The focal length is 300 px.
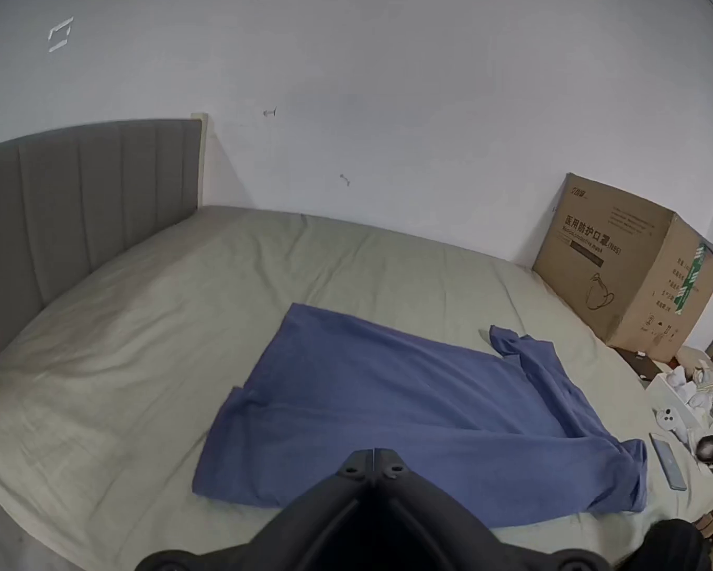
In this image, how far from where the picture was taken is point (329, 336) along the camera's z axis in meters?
0.485

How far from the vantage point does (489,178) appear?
1.102 meters

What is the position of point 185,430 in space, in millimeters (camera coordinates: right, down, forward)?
(-201, 159, 279)

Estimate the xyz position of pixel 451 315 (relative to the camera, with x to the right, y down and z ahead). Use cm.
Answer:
(21.3, 6.3, 64.4)

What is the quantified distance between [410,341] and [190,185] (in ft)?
3.193

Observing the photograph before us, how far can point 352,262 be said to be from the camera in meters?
0.802

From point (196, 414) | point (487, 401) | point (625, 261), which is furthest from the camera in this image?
point (625, 261)

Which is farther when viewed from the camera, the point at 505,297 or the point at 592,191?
the point at 592,191

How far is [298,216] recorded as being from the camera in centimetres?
112.0

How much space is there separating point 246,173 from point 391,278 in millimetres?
770

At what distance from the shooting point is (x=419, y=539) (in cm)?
5.5

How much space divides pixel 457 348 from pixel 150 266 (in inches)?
27.55

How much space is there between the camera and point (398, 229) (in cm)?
120.8

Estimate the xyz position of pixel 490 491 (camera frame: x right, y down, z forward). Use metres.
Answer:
(0.156, 0.235, 0.264)

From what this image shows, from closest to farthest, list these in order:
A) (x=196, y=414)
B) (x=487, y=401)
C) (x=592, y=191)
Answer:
(x=196, y=414) < (x=487, y=401) < (x=592, y=191)

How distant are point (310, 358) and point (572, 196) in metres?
1.265

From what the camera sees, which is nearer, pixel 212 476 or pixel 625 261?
pixel 212 476

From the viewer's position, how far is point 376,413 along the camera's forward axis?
0.361 metres

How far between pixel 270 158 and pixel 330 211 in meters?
0.319

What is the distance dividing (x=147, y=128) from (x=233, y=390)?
792 millimetres

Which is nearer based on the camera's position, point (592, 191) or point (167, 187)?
point (167, 187)

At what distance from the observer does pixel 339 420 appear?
1.115 ft

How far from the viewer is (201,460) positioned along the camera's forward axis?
25.1cm
